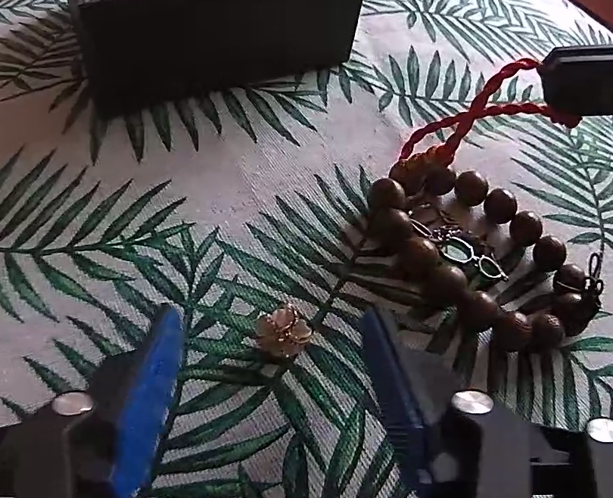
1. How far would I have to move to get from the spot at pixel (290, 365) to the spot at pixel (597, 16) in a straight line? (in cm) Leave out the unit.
136
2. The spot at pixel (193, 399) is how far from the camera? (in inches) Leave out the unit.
5
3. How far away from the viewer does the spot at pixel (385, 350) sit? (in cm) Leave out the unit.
10
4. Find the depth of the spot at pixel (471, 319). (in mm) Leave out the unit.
142
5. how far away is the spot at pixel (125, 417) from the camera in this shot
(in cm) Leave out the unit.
7
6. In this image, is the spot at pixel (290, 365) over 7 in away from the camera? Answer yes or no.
No.
